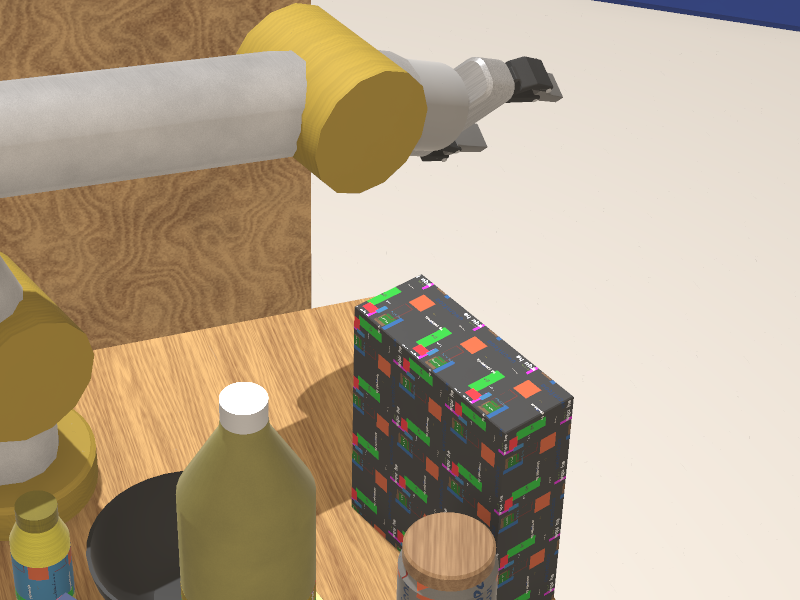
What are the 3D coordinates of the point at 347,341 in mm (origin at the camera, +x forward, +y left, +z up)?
(1872, 44, -35)

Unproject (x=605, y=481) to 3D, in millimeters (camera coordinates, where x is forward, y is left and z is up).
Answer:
(2695, -248, -219)

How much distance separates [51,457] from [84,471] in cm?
2.7

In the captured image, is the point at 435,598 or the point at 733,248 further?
the point at 733,248

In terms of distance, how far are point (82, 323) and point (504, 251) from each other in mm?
932

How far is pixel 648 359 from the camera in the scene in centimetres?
286.9

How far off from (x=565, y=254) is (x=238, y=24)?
105.5cm

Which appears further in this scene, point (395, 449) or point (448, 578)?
point (395, 449)

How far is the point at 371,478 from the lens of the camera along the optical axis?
167.6cm

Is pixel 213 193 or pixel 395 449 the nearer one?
pixel 395 449

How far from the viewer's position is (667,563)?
2.593m

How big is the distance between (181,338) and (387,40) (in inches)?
63.85

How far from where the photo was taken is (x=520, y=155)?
3204 mm

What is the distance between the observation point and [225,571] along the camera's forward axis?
1.390m

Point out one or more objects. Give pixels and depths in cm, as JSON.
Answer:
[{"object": "bottle", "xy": [40, 549], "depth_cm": 157.5}, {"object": "jar", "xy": [447, 560], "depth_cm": 150.4}]

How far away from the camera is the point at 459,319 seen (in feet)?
5.196

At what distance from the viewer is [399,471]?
163.6 centimetres

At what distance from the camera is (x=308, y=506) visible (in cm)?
139.2
